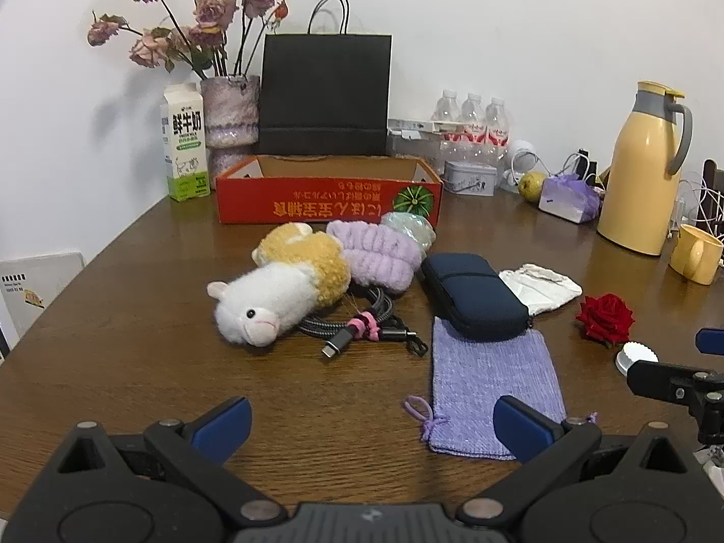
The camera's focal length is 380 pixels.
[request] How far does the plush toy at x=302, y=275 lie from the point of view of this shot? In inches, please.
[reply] Somewhere near 11.1 inches.
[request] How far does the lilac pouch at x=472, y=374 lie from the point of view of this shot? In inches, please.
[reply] Somewhere near 10.5 inches.
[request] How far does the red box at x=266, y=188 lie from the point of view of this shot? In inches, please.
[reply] Somewhere near 19.7 inches.
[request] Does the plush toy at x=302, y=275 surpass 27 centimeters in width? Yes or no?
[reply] no
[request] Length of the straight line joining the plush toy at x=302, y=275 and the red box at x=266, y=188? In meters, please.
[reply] About 0.278 meters apart.
